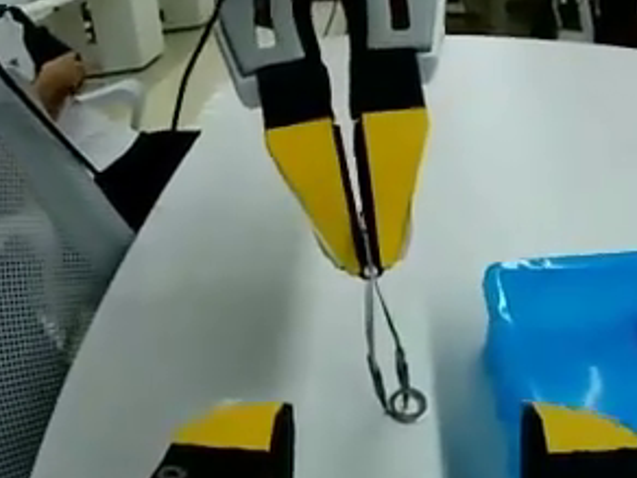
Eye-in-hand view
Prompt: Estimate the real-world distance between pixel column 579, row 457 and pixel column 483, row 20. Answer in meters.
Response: The direct distance between pixel column 579, row 457 and pixel column 483, row 20 works out to 3.18m.

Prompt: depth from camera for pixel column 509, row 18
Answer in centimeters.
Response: The camera sees pixel column 509, row 18 at a depth of 243cm.

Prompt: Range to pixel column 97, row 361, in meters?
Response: The camera sees pixel column 97, row 361 at a depth of 0.25m.

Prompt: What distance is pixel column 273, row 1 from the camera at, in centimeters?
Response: The estimated depth of pixel column 273, row 1 from the camera is 14cm.

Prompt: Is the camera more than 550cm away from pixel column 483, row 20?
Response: No

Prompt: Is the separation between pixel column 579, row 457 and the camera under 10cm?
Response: Yes

